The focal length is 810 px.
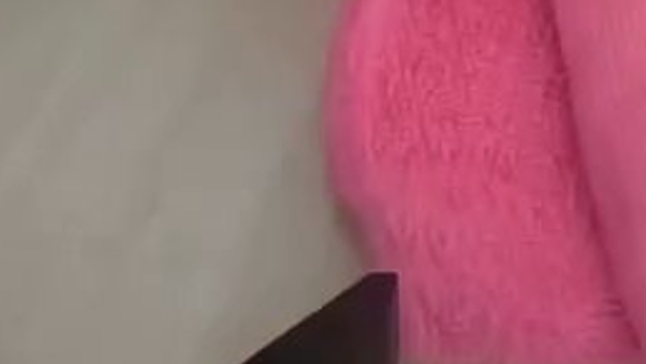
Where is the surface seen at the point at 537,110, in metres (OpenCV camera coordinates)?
(0.040, -0.013, 0.147)

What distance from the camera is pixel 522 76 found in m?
0.15

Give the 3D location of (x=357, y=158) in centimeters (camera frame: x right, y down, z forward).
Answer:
(0.7, -0.4, 14.4)

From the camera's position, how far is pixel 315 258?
143mm

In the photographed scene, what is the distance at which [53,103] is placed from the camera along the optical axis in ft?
0.49

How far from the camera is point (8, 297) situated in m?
0.14

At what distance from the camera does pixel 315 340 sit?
8.5 cm

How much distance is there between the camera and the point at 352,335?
3.39 inches

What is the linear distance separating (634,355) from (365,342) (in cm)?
7.0

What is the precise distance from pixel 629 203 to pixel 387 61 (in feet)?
0.17

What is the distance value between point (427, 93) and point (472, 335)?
4.4 centimetres

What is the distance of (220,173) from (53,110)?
1.20 inches

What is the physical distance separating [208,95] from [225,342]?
0.04 meters

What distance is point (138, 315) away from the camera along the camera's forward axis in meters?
0.14

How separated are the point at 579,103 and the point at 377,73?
0.04 m

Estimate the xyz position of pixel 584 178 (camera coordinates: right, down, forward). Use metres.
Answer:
(0.048, -0.001, 0.144)

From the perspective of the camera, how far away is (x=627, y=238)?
0.14 metres

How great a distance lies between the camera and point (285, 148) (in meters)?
0.15
